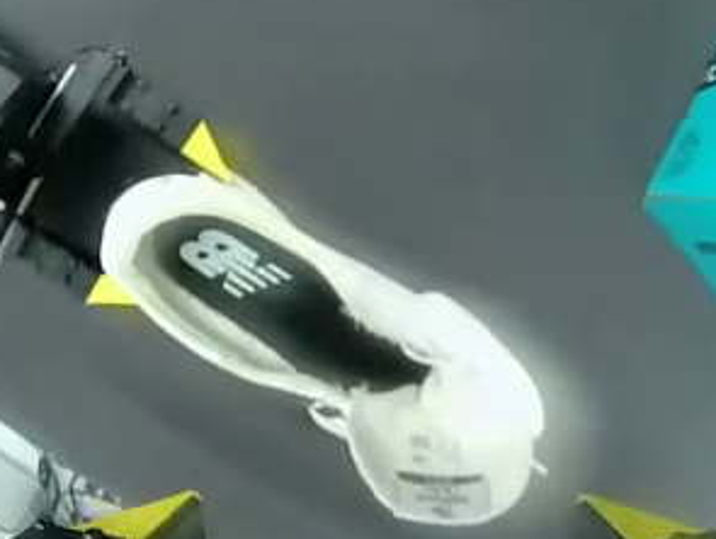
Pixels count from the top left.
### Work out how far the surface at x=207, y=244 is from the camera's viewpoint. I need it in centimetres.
roughly 27.6 centimetres

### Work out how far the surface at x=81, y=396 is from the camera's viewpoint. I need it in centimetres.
roughly 31.0 centimetres

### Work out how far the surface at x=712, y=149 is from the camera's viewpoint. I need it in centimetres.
roughly 30.1 centimetres

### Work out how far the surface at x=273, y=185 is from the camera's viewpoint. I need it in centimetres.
roughly 31.8 centimetres

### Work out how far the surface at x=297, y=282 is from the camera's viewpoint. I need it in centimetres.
roughly 28.5 centimetres

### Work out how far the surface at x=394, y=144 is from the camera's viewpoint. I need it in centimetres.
roughly 32.7 centimetres

